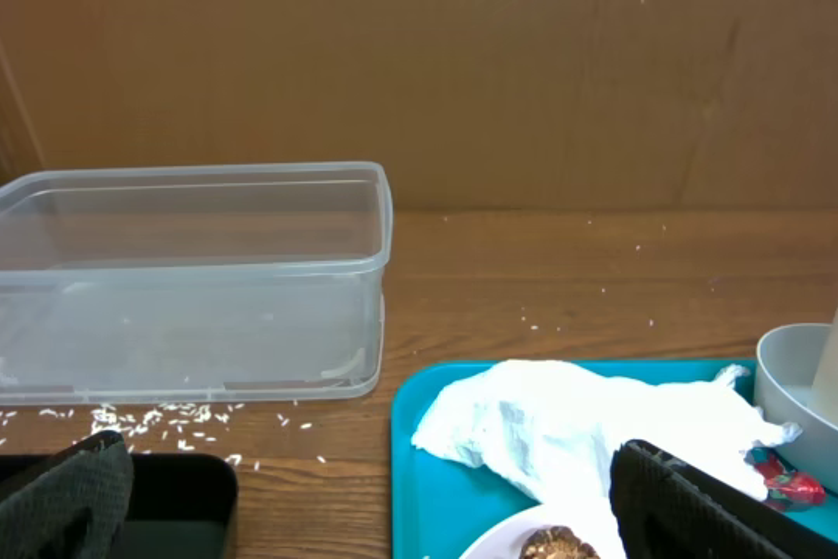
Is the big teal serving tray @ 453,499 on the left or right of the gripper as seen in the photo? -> Right, judging by the image.
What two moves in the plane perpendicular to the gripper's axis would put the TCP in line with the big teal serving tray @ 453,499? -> Go 0.04m right and 0.15m down.
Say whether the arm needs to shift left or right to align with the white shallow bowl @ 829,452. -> Going by the photo, right.
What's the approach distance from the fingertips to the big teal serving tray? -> 0.12m ahead.
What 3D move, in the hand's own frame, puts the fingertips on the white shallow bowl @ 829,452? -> You'd move 0.23m right, 0.12m down and 0.12m forward.
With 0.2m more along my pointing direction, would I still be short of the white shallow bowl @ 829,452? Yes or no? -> no
